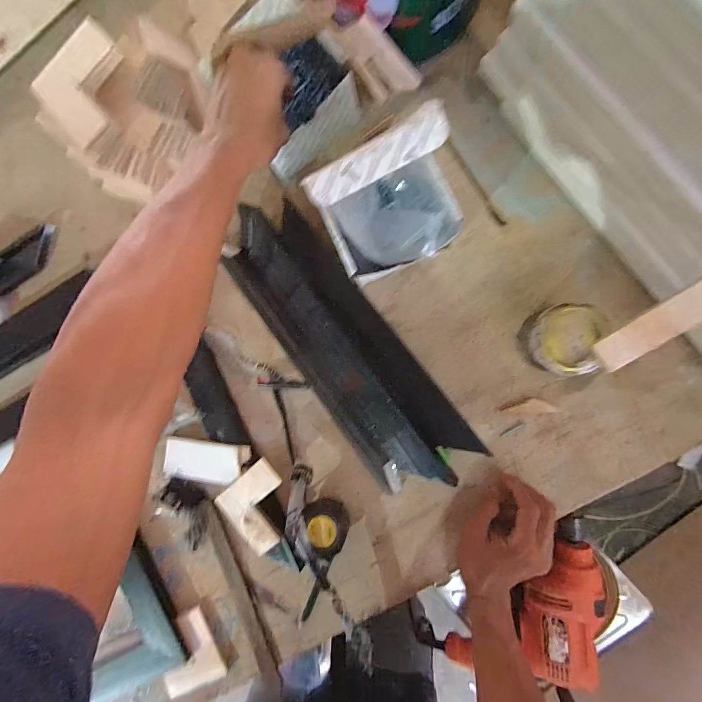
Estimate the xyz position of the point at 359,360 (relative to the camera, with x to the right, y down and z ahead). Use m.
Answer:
(0.010, 0.011, 0.406)

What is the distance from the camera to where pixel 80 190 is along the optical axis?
0.507m

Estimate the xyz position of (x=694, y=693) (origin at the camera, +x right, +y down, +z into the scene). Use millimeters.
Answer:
(724, 720, 761)

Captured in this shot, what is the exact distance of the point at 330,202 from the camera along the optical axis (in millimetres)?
290

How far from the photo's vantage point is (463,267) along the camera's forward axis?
429 mm

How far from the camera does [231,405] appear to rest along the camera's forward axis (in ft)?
1.560

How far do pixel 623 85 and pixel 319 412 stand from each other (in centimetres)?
42.3

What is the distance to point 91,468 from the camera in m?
0.179

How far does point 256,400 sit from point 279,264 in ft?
0.580

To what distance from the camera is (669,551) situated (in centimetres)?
101.8

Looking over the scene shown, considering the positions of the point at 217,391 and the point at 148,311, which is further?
the point at 217,391

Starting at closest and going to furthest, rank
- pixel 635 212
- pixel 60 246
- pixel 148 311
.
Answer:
1. pixel 148 311
2. pixel 635 212
3. pixel 60 246

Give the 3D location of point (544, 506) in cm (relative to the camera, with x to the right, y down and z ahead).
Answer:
(20.9, 16.8, 39.1)

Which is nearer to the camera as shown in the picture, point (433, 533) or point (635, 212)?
point (635, 212)

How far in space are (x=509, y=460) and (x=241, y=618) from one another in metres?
0.400

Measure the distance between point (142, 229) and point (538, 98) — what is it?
388mm

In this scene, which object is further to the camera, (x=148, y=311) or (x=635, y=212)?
(x=635, y=212)

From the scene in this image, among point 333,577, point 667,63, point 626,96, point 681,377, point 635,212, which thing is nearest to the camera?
point 667,63

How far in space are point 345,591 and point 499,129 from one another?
1.955 feet

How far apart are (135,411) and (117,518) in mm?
56

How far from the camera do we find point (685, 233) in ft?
1.050

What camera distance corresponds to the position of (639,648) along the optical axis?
34.12 inches

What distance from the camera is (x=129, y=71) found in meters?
0.371
